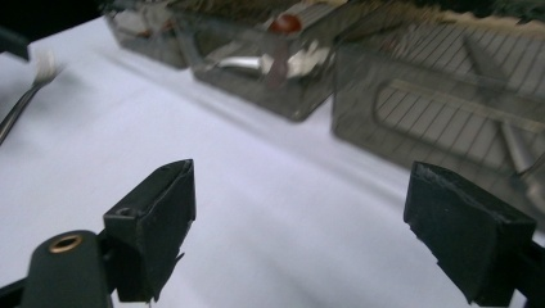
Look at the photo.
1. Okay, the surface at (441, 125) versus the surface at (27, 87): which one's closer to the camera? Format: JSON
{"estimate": "surface at (441, 125)"}
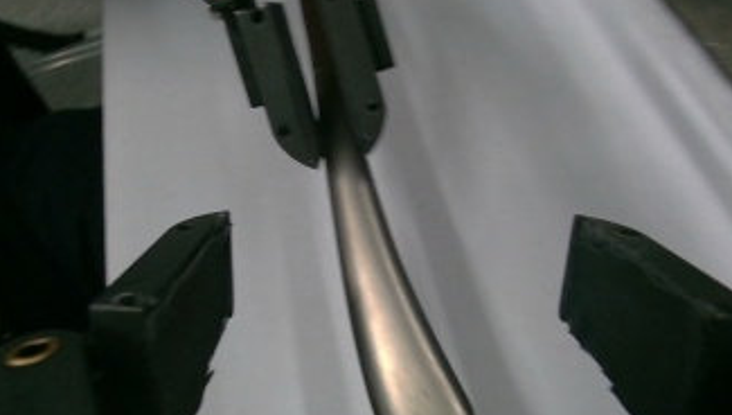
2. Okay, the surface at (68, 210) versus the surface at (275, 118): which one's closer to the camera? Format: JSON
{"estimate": "surface at (275, 118)"}
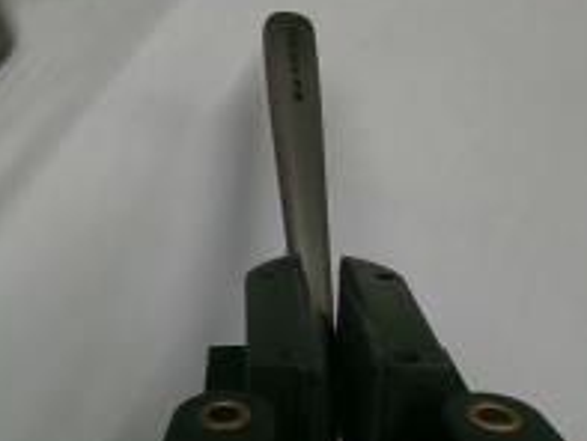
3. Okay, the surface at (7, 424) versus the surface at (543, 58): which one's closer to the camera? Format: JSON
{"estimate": "surface at (7, 424)"}
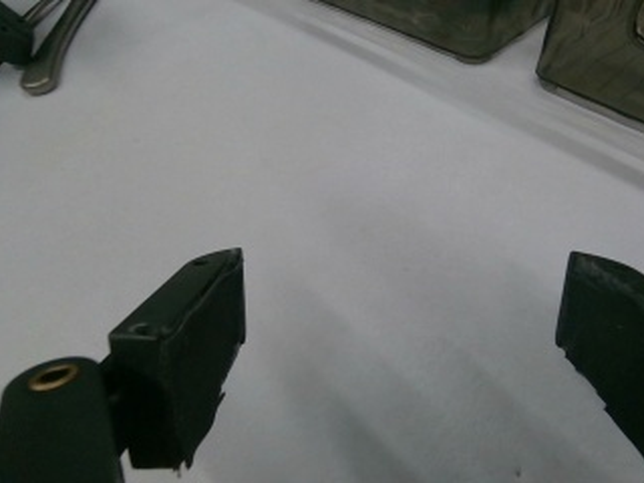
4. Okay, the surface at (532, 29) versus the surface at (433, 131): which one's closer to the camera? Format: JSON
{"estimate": "surface at (433, 131)"}
